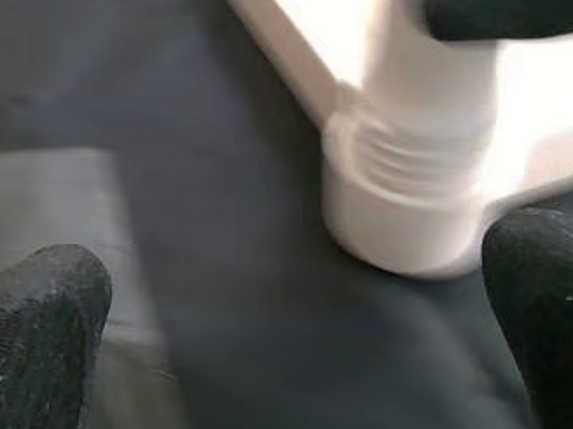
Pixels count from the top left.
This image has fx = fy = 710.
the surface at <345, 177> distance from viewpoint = 22 centimetres
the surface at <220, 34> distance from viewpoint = 33 centimetres
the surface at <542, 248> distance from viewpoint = 9 centimetres
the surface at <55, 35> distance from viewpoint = 33 centimetres
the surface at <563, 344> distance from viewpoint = 8 centimetres
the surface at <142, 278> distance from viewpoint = 23 centimetres
